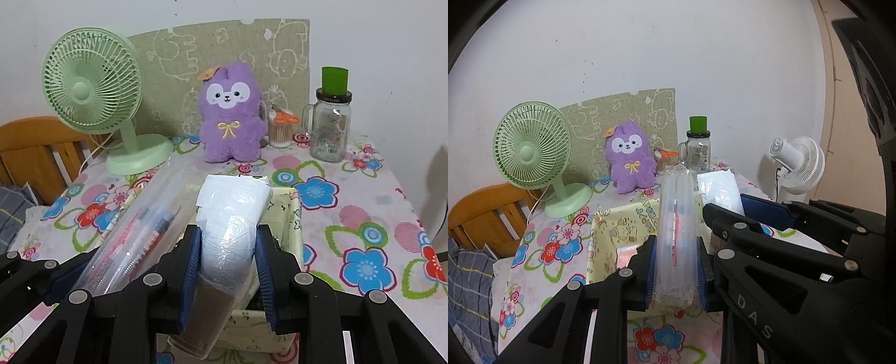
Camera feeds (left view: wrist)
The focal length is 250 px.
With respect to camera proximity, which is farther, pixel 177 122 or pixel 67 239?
pixel 177 122

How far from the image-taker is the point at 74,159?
0.716 m

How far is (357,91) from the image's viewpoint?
511 mm

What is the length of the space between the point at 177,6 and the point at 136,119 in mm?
327

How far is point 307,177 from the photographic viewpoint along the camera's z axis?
0.439m

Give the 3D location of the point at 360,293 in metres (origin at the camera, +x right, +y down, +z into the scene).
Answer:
(0.163, 0.135, 0.240)

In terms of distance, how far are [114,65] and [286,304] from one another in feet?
1.378

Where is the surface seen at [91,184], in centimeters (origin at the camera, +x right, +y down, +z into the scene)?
(-29.7, 0.9, 49.8)

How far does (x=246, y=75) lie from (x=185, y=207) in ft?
1.441

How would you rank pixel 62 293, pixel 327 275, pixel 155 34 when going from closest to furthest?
pixel 62 293, pixel 327 275, pixel 155 34

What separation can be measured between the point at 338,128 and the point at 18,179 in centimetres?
123.2

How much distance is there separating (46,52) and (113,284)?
0.786 m

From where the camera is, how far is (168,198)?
0.132 m

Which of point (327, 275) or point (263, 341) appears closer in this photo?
point (263, 341)

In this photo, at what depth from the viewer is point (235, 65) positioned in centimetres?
50.7

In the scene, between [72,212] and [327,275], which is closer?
[327,275]

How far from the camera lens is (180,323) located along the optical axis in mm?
69

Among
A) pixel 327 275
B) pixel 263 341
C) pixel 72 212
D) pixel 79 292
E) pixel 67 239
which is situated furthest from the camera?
pixel 72 212

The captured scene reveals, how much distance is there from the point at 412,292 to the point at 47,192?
116.1 cm

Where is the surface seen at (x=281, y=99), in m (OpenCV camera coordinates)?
(0.139, -0.197, 0.560)

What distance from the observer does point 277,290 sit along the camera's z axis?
0.074 m

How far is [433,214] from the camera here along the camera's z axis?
0.684m

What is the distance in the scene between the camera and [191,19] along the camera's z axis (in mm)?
471
